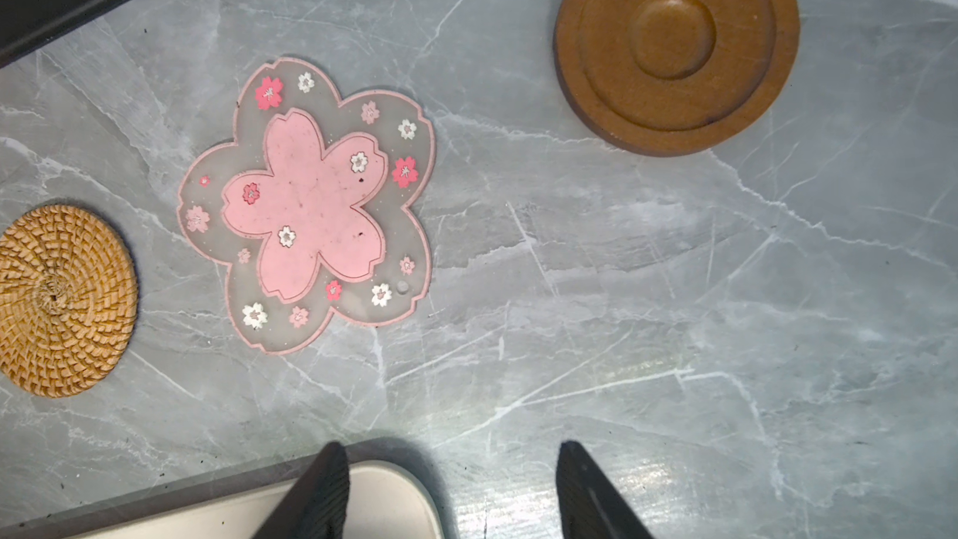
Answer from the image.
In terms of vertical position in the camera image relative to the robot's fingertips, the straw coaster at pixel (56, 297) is further up.
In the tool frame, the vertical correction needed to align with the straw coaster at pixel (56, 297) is 2.0 in down.
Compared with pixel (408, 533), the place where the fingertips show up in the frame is higher.
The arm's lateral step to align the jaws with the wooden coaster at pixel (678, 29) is 4.5 in to the right.
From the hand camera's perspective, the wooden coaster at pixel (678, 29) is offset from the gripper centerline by 3.4 in up.
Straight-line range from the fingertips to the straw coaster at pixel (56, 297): 10.9 in.
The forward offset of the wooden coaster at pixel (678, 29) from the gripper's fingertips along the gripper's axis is 6.1 in.
